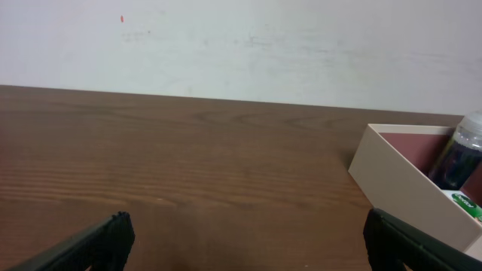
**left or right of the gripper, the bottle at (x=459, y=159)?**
Going by the photo, right.

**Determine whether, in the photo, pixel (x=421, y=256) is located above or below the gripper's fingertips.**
In the photo, pixel (x=421, y=256) is below the gripper's fingertips.

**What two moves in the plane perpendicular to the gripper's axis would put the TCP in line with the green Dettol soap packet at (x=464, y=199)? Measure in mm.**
It's 302 mm right and 150 mm down.

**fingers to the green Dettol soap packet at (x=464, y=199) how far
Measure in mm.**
I estimate 386 mm.

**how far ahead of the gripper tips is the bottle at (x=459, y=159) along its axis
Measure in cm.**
That'd be 22.9 cm.

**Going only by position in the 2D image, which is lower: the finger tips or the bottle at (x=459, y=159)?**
The finger tips are lower in the 2D image.

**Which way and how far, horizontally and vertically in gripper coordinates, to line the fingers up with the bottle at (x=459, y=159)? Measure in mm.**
Move 313 mm right and 112 mm down.

